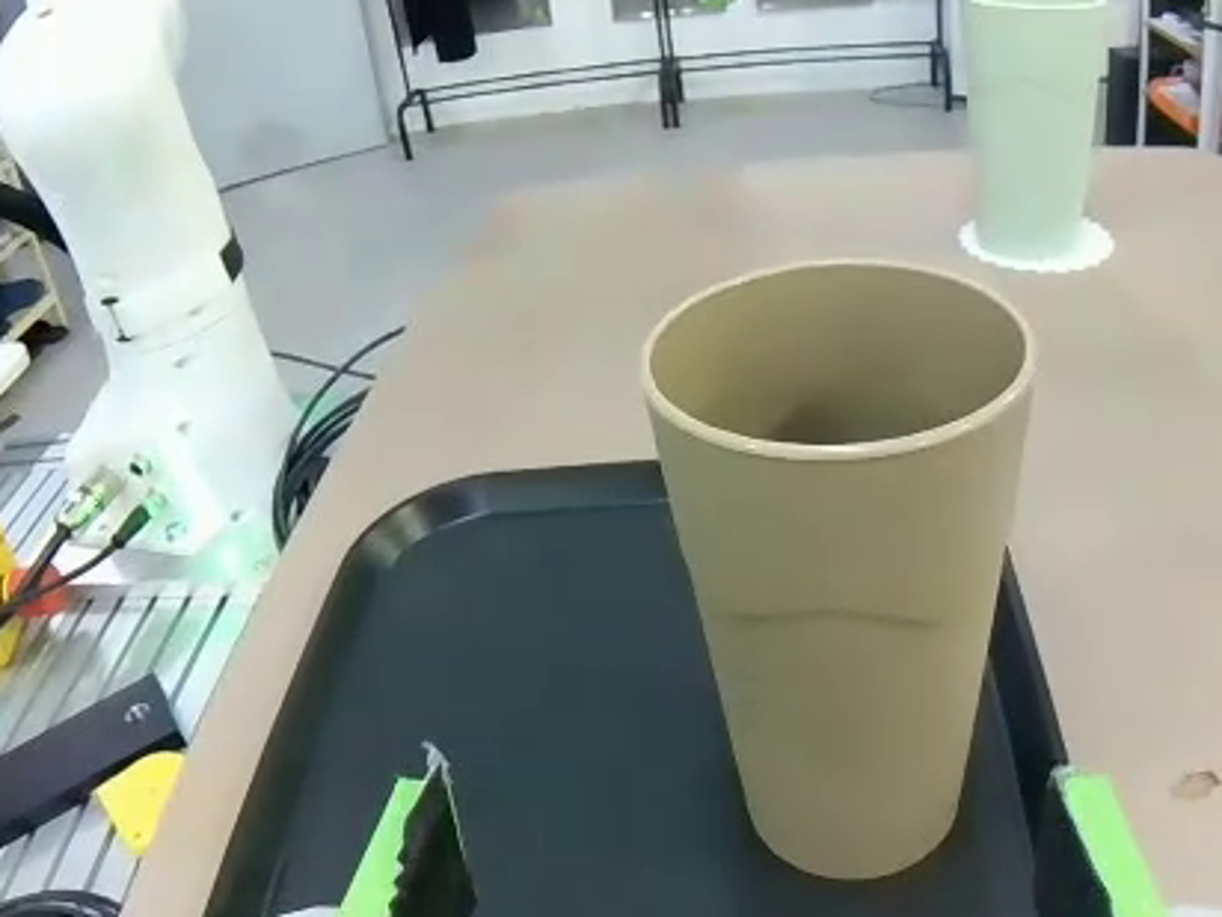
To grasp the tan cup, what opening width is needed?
~7.1 centimeters.
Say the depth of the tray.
~34.9 centimeters.
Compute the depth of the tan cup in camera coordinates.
~21.5 centimeters.
